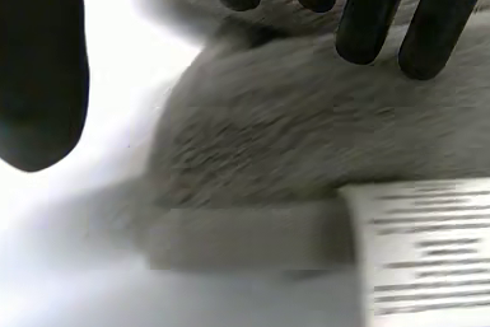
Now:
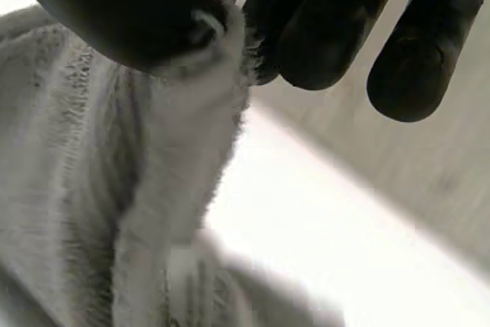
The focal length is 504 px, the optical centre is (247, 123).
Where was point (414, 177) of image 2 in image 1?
out of view
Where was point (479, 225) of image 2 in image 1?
out of view
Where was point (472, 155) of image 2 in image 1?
out of view
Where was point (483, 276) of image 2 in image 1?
out of view
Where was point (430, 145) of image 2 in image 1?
out of view
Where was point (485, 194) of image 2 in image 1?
out of view
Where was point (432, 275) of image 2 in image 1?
out of view
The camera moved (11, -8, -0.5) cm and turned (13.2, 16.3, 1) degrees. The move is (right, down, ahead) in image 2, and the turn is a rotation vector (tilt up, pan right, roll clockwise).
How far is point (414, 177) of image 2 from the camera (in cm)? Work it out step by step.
In image 1: out of view, so can't triangulate
Depth ≈ 69.1 cm
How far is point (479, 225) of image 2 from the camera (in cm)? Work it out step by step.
In image 1: out of view, so can't triangulate
Depth ≈ 64.9 cm
